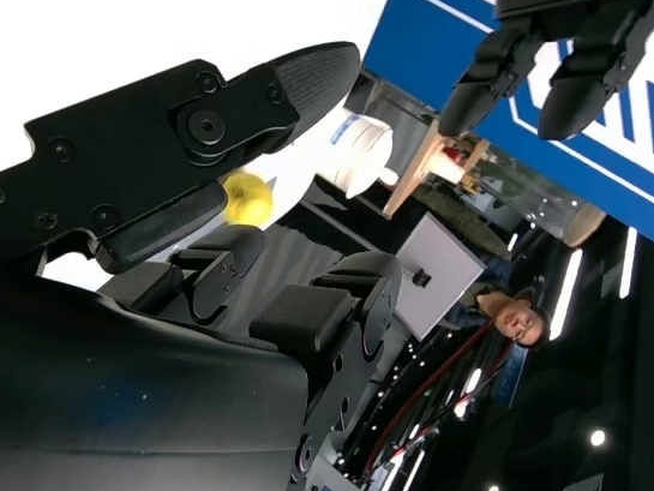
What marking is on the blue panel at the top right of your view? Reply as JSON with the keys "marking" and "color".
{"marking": "lines and stripes", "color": "white"}
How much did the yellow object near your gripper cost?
I can't tell what the yellow object cost from a photo.
How far is the spot at (419, 52) from me, looking through this camera?
117.5 cm
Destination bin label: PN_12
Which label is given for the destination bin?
The destination bin's label is PN_12.
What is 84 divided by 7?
It's 12.
please estimate depth for the spot at (6, 183)
6.5 cm
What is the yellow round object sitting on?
The yellow round object is on a white surface.
